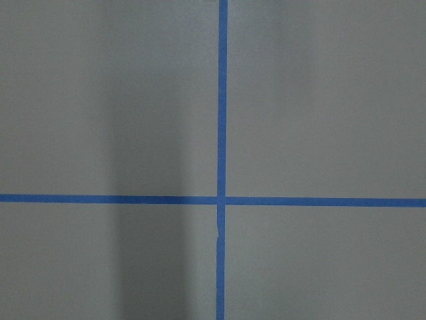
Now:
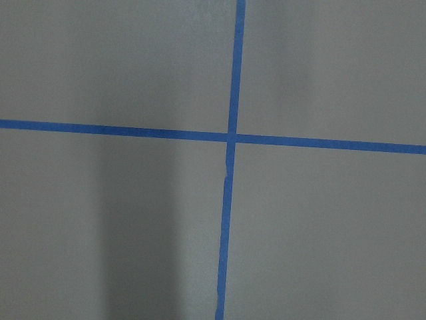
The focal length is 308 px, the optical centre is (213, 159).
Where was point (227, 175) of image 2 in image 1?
[219, 236]
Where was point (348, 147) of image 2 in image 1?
[336, 204]
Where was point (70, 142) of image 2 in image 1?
[71, 212]
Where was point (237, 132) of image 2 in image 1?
[226, 195]
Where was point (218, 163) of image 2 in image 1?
[210, 224]
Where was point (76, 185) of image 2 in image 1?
[79, 251]
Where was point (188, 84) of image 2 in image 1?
[177, 152]
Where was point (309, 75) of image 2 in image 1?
[293, 136]
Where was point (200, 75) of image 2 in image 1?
[188, 142]
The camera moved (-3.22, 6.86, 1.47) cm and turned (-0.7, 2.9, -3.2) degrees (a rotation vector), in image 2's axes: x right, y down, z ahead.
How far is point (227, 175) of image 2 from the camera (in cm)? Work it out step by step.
Same point in image 1: (219, 236)
Lens distortion: small
With the camera's turn undone = (219, 236) rotated by (0.7, -2.9, 3.2) degrees = (199, 232)
Shift in y = 232 - 175 = 57 px
Pixels from centre = 232 - 159 = 73 px
Depth = (focal length * move down - pixels from centre * move ahead) / shift = (308 * 6.86 - 73 * 1.47) / 57 = (2112.88 - 107.31) / 57 = 2005.57 / 57 = 35.2 cm
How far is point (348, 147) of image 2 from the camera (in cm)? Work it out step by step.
Same point in image 1: (336, 204)
Lens distortion: small
With the camera's turn undone = (336, 204) rotated by (0.7, -2.9, 3.2) degrees = (316, 206)
Shift in y = 206 - 147 = 59 px
Pixels from centre = 206 - 159 = 47 px
Depth = (focal length * move down - pixels from centre * move ahead) / shift = (308 * 6.86 - 47 * 1.47) / 59 = (2112.88 - 69.09) / 59 = 2043.79 / 59 = 34.6 cm
